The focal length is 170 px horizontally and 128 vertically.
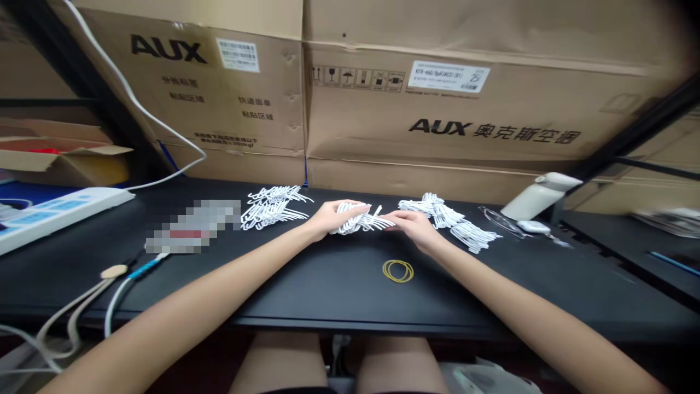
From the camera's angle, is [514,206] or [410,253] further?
[514,206]

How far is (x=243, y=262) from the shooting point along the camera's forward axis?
21.7 cm

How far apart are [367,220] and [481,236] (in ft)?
0.82

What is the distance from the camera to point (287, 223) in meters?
0.37

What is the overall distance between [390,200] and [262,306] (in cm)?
41.7

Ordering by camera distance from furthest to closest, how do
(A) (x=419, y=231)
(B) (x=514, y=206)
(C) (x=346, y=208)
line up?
(B) (x=514, y=206), (C) (x=346, y=208), (A) (x=419, y=231)

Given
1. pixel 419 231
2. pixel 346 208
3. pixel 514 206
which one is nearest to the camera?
pixel 419 231

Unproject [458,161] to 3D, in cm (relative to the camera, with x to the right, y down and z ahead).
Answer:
(29.2, -12.9, 45.9)

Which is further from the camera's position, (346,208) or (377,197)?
(377,197)

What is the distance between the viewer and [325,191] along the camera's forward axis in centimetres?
53.9

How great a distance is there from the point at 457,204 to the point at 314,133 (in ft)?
1.84

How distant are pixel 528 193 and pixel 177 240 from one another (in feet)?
2.67

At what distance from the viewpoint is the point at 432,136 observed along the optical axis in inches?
15.85

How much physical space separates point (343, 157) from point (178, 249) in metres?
0.42

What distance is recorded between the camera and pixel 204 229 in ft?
1.12

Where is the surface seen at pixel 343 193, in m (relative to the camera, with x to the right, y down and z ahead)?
(-0.018, -0.019, 0.542)

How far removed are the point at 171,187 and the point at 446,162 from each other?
71.9 cm

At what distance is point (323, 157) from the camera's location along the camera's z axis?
0.45 m

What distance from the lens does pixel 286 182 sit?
0.52 m

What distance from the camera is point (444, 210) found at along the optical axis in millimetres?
411

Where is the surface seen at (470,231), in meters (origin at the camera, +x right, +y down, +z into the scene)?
(0.258, 0.096, 0.366)

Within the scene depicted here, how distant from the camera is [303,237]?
26.4cm

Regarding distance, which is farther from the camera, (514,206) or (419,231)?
(514,206)
